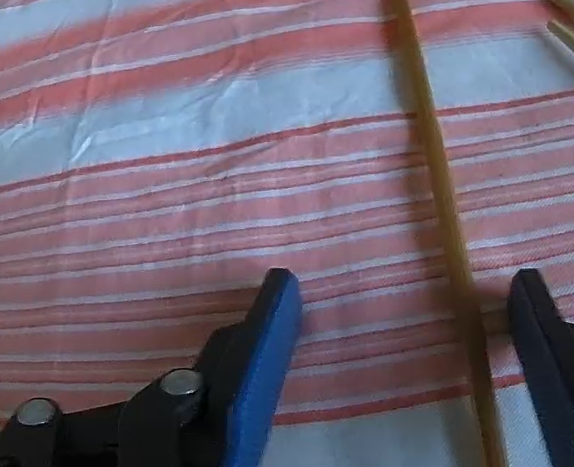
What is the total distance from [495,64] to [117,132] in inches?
5.05

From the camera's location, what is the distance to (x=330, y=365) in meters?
0.121

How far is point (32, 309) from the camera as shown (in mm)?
144

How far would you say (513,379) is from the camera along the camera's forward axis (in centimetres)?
10.9

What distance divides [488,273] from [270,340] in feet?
0.195

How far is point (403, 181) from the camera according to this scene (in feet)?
0.452

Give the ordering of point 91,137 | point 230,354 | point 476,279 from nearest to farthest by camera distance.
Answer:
1. point 230,354
2. point 476,279
3. point 91,137

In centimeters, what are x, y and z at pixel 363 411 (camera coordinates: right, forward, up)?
(1.6, 11.5, -4.2)

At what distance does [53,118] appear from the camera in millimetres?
178

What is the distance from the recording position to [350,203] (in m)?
0.139

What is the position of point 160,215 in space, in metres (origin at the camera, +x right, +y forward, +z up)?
(-0.038, 0.149, 0.005)

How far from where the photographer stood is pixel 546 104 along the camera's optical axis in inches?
5.46

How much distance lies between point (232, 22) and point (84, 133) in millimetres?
69

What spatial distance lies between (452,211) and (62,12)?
0.195 meters

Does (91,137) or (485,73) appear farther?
(91,137)

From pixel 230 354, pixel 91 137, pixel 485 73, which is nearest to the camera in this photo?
pixel 230 354

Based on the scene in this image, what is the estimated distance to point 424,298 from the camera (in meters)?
0.123

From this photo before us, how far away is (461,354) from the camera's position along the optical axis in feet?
0.378

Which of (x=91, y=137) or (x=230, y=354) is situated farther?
(x=91, y=137)

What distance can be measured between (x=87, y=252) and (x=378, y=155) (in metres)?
0.092

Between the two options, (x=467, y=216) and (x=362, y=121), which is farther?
(x=362, y=121)

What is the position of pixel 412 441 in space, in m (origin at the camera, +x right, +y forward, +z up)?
(0.026, 0.109, -0.048)

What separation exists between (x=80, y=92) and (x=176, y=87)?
4.3cm
